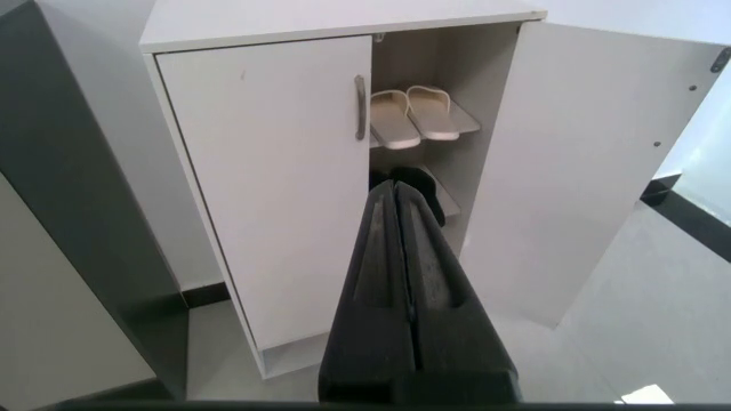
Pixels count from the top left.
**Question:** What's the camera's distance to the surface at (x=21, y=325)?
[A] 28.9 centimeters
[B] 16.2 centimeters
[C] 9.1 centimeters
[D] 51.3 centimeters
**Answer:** [D]

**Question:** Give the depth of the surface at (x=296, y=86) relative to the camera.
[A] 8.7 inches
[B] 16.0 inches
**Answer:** [B]

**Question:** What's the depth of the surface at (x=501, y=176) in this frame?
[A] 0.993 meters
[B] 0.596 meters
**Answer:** [B]

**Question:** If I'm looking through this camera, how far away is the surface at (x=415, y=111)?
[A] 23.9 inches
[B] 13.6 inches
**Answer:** [A]

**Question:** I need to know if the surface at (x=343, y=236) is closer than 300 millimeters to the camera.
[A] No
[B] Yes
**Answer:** [A]

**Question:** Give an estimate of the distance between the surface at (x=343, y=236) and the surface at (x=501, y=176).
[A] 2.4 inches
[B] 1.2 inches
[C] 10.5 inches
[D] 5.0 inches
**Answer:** [C]

